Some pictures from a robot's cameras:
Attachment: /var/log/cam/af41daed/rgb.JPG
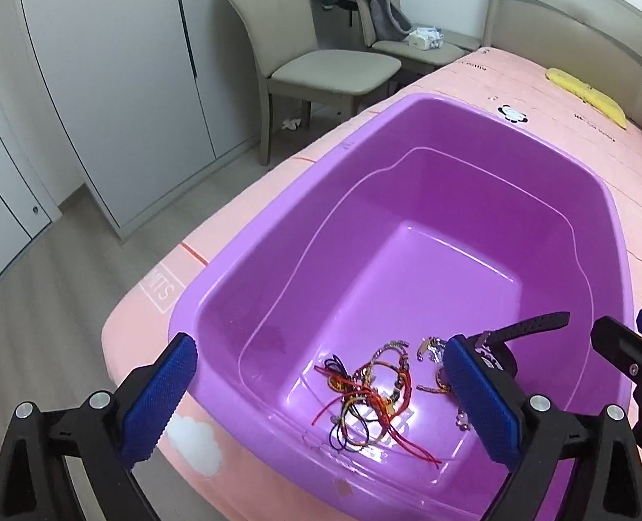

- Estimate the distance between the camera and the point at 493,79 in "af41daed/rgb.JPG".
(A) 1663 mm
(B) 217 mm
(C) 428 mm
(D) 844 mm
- D
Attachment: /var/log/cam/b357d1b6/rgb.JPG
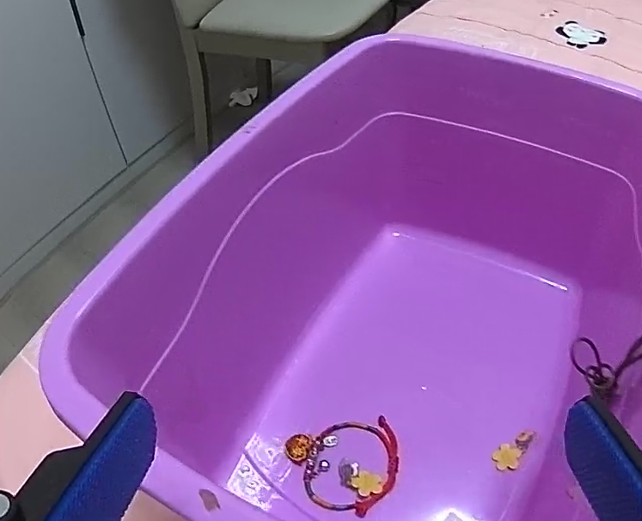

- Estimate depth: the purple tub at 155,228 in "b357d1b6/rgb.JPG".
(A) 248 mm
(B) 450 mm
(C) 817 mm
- A
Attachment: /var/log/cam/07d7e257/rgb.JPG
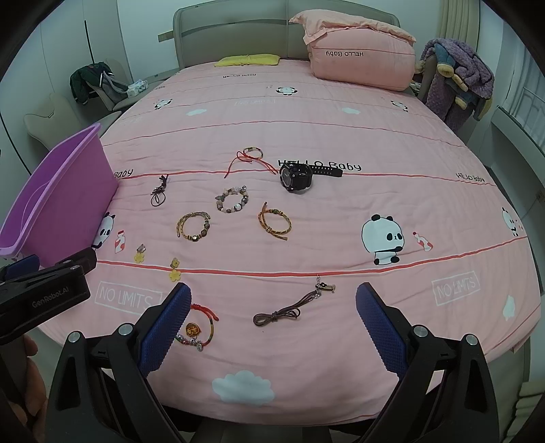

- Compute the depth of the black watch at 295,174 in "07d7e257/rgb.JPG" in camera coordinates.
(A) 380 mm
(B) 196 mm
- A
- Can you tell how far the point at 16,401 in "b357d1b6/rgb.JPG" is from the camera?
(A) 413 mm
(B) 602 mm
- A
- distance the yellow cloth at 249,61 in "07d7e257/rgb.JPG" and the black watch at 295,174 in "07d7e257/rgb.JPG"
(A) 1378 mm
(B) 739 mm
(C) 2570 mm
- A
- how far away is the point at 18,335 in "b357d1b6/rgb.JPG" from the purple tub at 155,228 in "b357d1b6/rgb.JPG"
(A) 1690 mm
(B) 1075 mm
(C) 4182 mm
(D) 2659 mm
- B
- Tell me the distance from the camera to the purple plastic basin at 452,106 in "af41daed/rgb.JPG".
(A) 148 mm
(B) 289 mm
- B
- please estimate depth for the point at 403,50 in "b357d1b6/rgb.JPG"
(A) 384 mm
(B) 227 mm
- A
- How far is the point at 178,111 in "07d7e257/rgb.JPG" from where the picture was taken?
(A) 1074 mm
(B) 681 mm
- B
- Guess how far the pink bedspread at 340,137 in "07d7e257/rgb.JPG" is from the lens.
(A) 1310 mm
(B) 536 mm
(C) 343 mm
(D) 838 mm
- B
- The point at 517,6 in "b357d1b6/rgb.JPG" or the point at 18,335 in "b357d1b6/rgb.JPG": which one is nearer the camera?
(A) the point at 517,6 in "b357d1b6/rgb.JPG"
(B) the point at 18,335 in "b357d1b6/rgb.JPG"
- A
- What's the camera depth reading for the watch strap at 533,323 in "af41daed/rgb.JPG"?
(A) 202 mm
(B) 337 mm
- A
